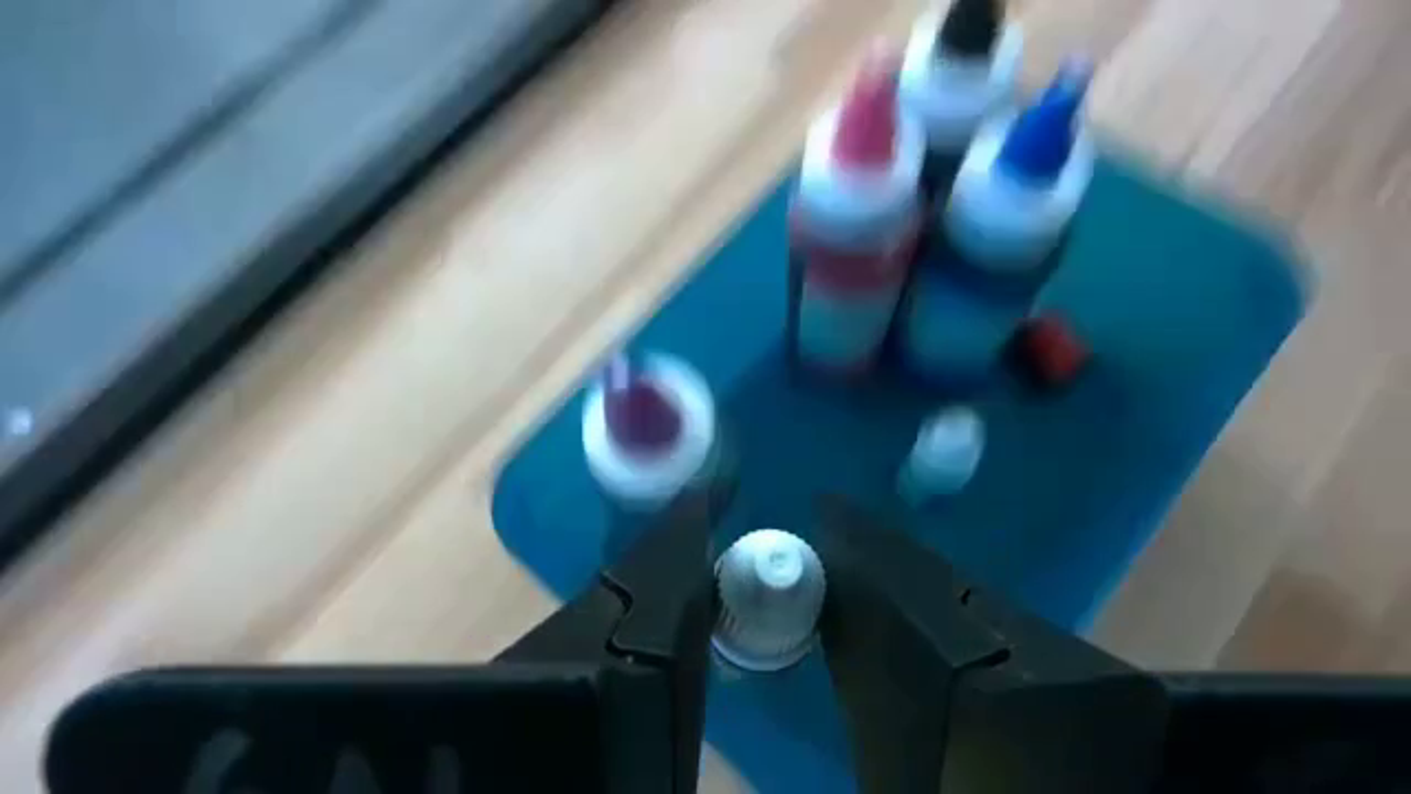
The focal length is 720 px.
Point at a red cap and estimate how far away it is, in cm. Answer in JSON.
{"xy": [865, 144], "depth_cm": 16.0}
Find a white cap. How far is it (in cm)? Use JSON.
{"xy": [772, 585], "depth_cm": 8.7}
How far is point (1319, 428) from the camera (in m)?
0.229
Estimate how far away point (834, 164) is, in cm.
16.4
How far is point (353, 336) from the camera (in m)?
0.270
